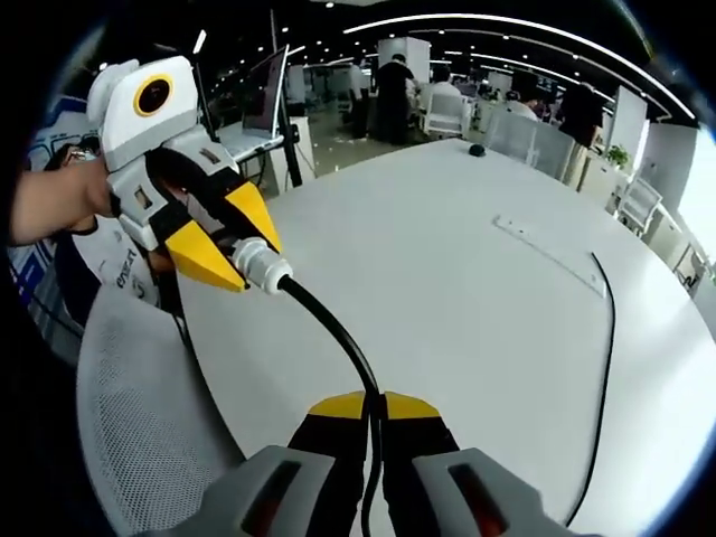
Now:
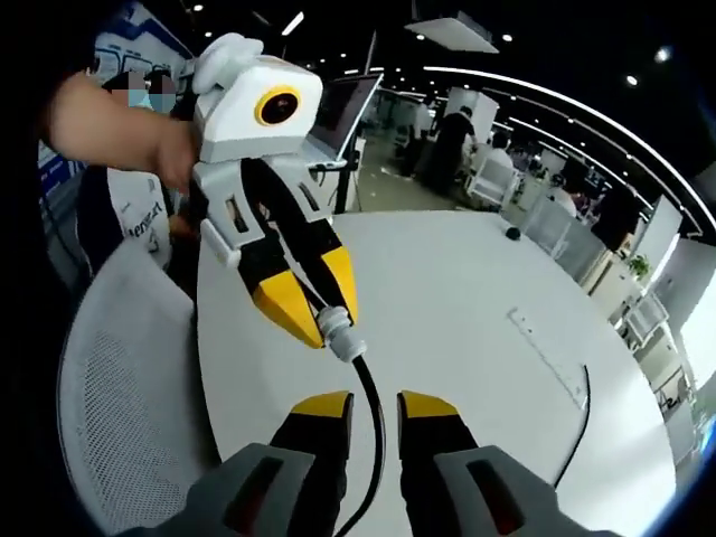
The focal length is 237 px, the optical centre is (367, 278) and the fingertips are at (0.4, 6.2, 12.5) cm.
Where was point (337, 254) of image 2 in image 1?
[242, 192]
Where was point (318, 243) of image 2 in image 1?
[220, 186]
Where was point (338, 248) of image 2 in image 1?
[242, 186]
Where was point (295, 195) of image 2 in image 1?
[196, 160]
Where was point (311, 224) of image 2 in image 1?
[213, 176]
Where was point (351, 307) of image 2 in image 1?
[270, 236]
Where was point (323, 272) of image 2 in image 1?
[232, 212]
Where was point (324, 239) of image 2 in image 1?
[227, 183]
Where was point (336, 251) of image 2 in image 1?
[240, 189]
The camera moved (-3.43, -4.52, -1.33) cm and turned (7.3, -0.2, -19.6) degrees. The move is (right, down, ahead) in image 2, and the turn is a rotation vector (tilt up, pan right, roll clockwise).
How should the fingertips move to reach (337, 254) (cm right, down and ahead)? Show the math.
Match in image 1: (242, 192)
Lens distortion: too large to triangulate
Estimated depth ≈ 14.1 cm
Right of the camera = (x - centre x) * depth / focal length = (337 - 367) * 14.1 / 237 = -1.8 cm
Down from the camera = (y - centre y) * depth / focal length = (254 - 278) * 14.1 / 237 = -1.4 cm
Offset = (right, down, depth) - fingertips = (-1.8, -1.4, 14.1) - (0.4, 6.2, 12.5) = (-2.2, -7.6, 1.6) cm
Would the fingertips close on that exact spot? no
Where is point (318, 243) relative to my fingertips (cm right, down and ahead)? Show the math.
Match in image 1: (220, 186)
Lens distortion: too large to triangulate
Estimated depth ≈ 13.6 cm
Right of the camera = (x - centre x) * depth / focal length = (318 - 367) * 13.6 / 237 = -2.8 cm
Down from the camera = (y - centre y) * depth / focal length = (243 - 278) * 13.6 / 237 = -2.0 cm
Offset = (right, down, depth) - fingertips = (-2.8, -2.0, 13.6) - (0.4, 6.2, 12.5) = (-3.2, -8.2, 1.1) cm
Would the fingertips close on that exact spot? no
